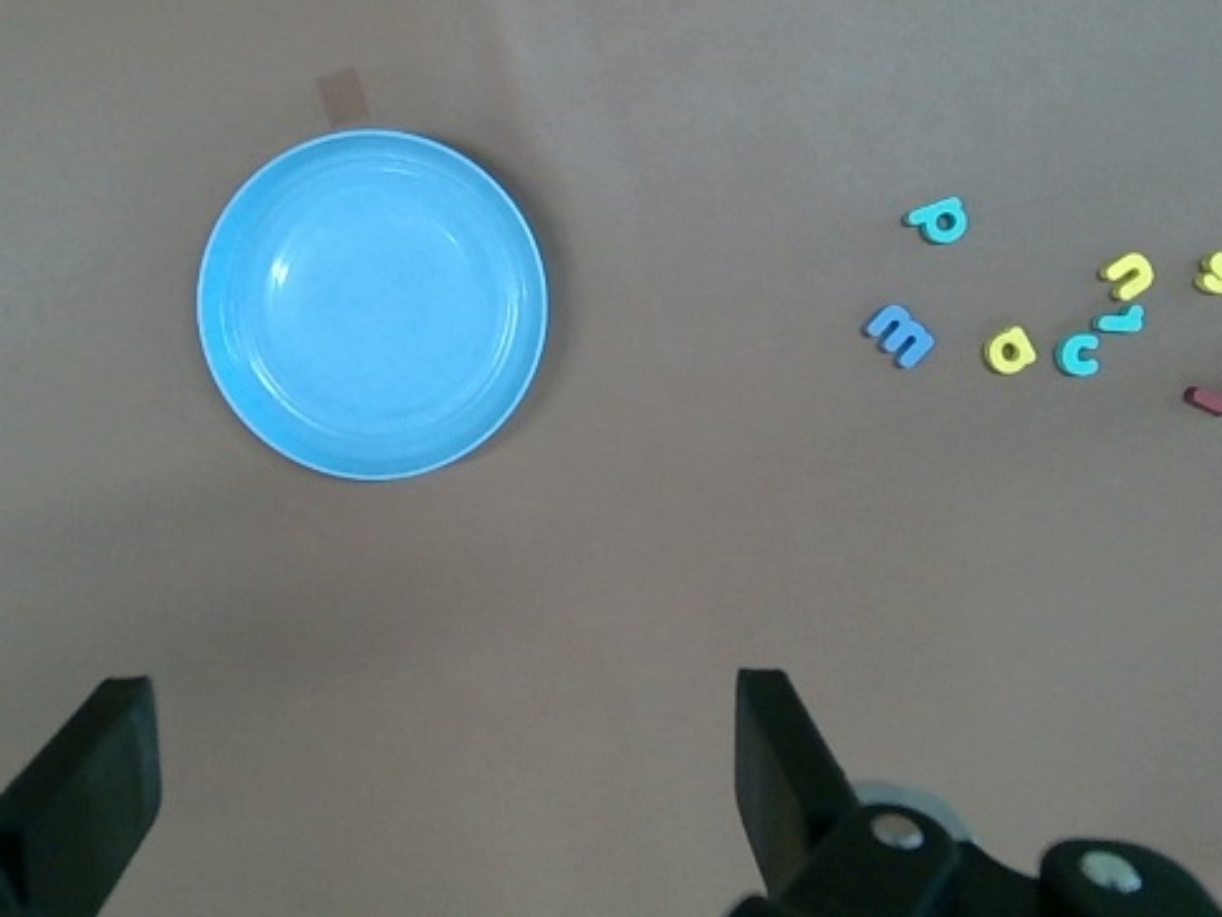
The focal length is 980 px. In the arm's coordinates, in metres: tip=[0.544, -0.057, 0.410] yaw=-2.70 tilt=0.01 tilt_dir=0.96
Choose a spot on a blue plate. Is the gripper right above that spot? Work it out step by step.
Blue plate: at (369, 304)
Going straight down, the gripper lands at: (499, 365)
Offset right in the image ≈ -0.076 m
Offset up in the image ≈ 0.037 m
Image right, in the arm's axes = (cos(yaw), sin(yaw)) = (cos(-2.70), sin(-2.70)) = (-0.904, -0.427)
Image up, in the arm's axes = (-sin(yaw), cos(yaw)) = (0.427, -0.904)
Move = offset right × image right + offset up × image up = -0.076 × (-0.904, -0.427) + 0.037 × (0.427, -0.904) = (0.085, -0.001) m
Target = tip + move = (0.544, -0.057) + (0.085, -0.001) = (0.629, -0.058) m
Length of the move = √(0.085² + (-0.001)²) = 0.085 m
Lined up (within 0.02 m)? 0.085 ≥ 0.02, so no
